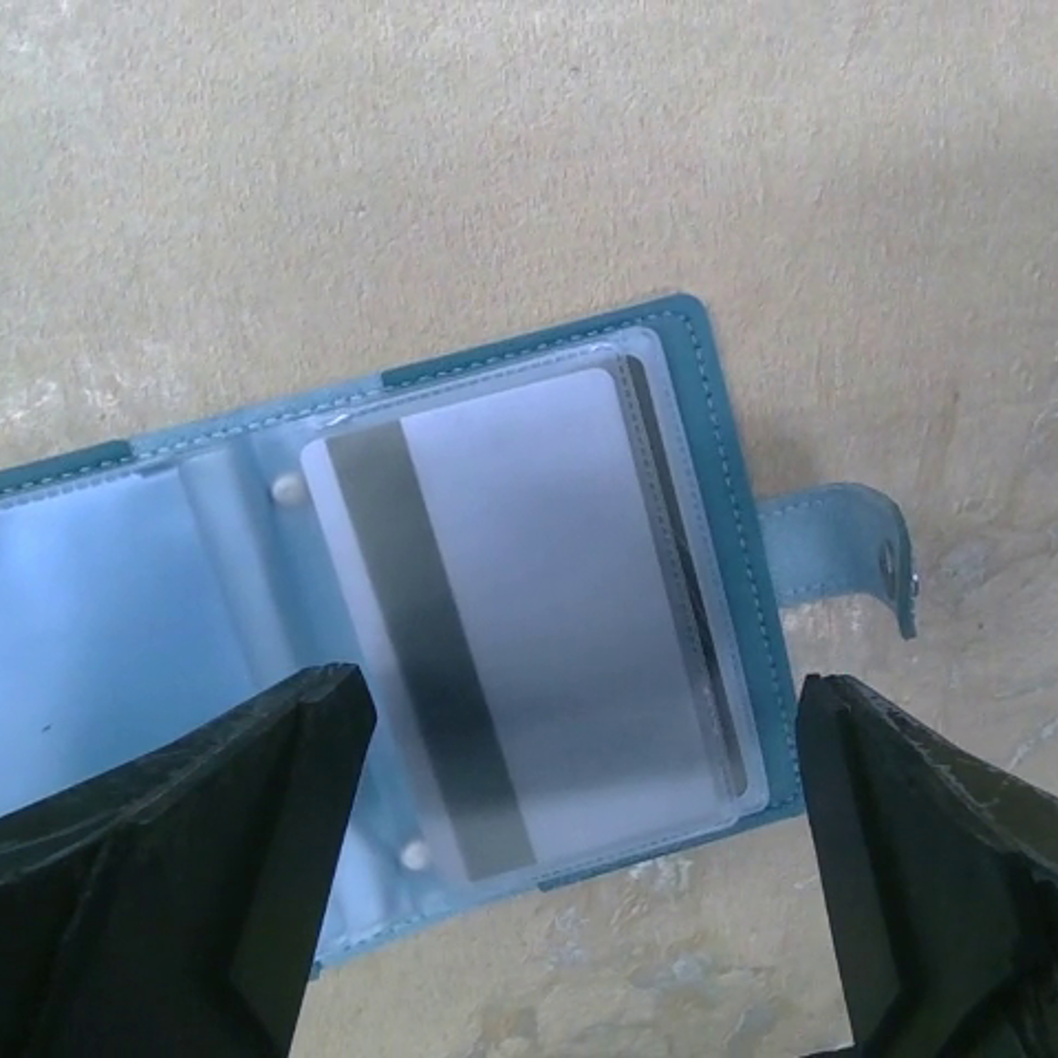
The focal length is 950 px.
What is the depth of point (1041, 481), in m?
0.190
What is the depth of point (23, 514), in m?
0.151
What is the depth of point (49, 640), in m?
0.154
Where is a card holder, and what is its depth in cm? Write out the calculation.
Location: (468, 519)
Edge pixels: (297, 399), (432, 920)
Size in the image = sqrt((432 - 297)**2 + (920 - 399)**2) = 538 px
True size ~ 10.0 cm
Distance = focal length * true size / size in the image = 950 * 10.0 / 538 = 17.7 cm
